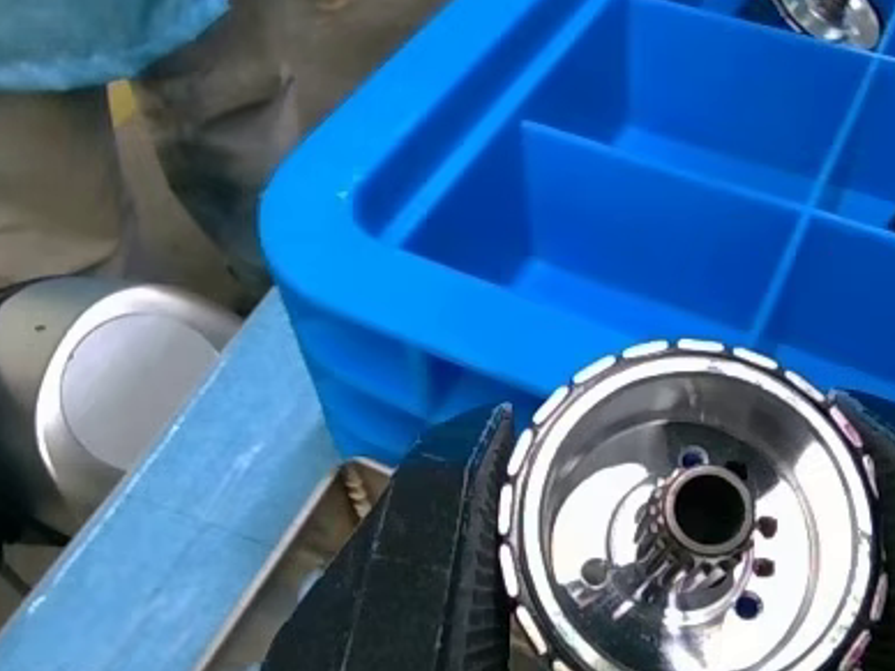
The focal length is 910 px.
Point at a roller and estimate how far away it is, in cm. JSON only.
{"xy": [695, 543], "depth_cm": 7.9}
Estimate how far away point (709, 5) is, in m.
0.23
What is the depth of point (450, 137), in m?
0.15
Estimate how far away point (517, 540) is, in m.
0.08
